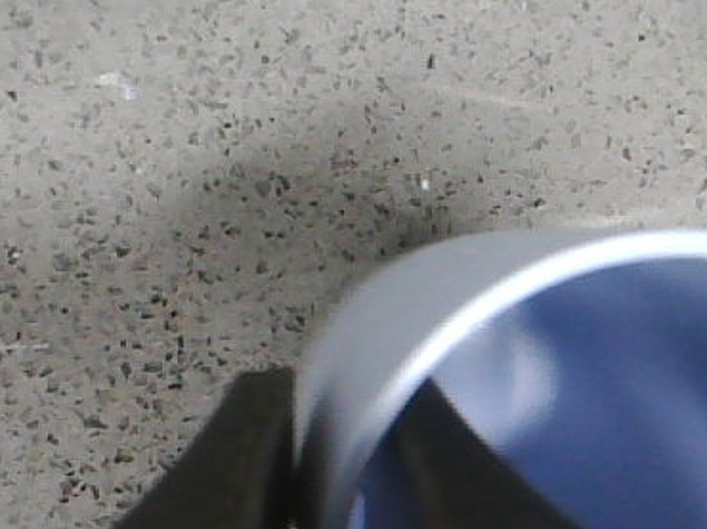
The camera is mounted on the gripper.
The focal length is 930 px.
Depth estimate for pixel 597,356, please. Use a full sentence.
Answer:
The estimated depth of pixel 597,356 from the camera is 17.3 centimetres.
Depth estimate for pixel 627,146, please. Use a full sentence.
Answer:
The estimated depth of pixel 627,146 from the camera is 22.7 centimetres.
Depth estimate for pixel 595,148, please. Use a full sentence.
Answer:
The estimated depth of pixel 595,148 from the camera is 22.5 centimetres.
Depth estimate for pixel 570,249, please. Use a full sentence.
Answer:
The estimated depth of pixel 570,249 from the camera is 10.8 centimetres.
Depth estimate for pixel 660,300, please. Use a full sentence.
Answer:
The estimated depth of pixel 660,300 from the camera is 15.0 centimetres.
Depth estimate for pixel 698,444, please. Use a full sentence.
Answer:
The estimated depth of pixel 698,444 from the camera is 15.4 centimetres.
